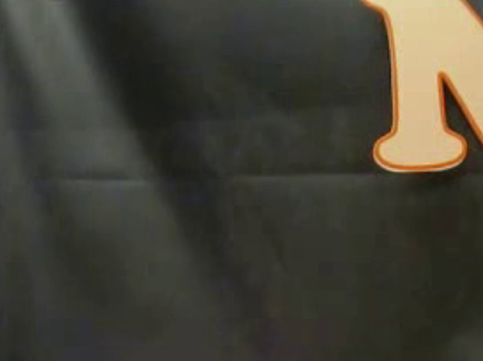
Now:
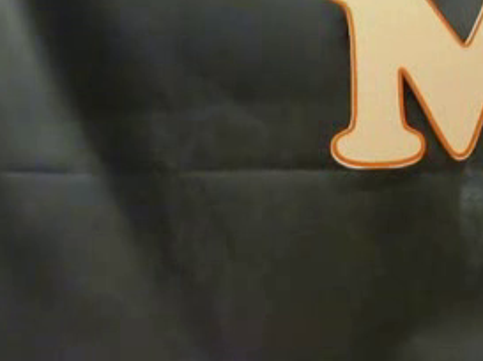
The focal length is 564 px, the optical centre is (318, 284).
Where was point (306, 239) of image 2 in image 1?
[353, 242]
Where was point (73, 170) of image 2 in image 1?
[127, 177]
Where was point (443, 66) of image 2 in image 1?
[482, 68]
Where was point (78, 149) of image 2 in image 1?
[132, 157]
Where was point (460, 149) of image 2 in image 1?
out of view
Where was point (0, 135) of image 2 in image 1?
[57, 144]
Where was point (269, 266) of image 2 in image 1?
[317, 268]
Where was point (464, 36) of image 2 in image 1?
out of view
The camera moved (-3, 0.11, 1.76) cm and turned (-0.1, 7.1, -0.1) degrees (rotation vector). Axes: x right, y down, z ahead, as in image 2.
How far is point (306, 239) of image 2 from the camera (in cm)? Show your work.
Match in image 1: (353, 242)
Lens distortion: too large to triangulate
Depth: about 70.8 cm
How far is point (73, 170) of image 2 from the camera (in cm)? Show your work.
Match in image 1: (127, 177)
Lens distortion: too large to triangulate
Depth: about 69.0 cm
